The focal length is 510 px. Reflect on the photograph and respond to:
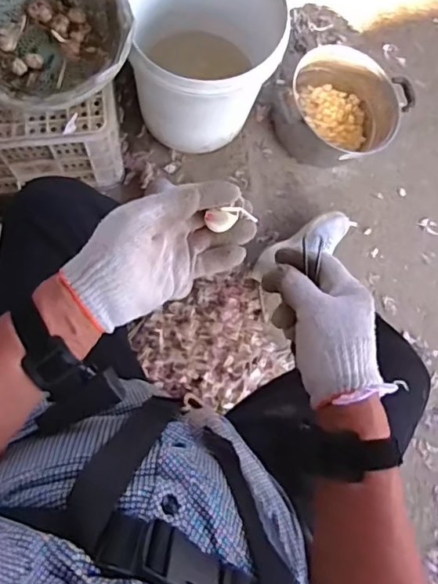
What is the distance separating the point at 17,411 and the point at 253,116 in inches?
45.42

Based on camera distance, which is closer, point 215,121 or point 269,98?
point 215,121

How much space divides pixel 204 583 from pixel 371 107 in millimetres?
1339

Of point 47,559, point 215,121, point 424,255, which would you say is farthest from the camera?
point 424,255

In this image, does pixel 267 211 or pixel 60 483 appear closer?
pixel 60 483

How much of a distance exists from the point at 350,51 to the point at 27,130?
35.19 inches

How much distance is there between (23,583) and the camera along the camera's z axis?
298 millimetres

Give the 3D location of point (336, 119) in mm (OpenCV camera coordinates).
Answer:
(334, -500, 1423)

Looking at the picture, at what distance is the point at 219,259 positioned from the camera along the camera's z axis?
1.570 feet

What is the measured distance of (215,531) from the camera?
39.7 centimetres

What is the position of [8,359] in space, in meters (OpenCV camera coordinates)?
(-0.167, 0.051, 0.400)

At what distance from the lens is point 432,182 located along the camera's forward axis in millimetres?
1558

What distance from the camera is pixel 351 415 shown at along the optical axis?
1.495 ft

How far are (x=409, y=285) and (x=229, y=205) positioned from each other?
3.588ft

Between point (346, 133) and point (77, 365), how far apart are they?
123.1 centimetres

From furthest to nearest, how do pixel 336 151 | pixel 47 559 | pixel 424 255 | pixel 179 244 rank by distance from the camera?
pixel 424 255
pixel 336 151
pixel 179 244
pixel 47 559

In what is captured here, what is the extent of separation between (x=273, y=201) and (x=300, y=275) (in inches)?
33.06

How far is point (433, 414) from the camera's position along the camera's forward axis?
1404mm

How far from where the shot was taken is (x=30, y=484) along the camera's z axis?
15.19 inches

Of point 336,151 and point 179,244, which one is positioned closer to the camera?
point 179,244

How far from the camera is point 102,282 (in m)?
0.402

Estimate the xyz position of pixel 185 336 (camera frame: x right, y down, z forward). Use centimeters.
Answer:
(-8.4, 9.6, 123.3)

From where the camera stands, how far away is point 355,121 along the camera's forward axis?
4.698 feet
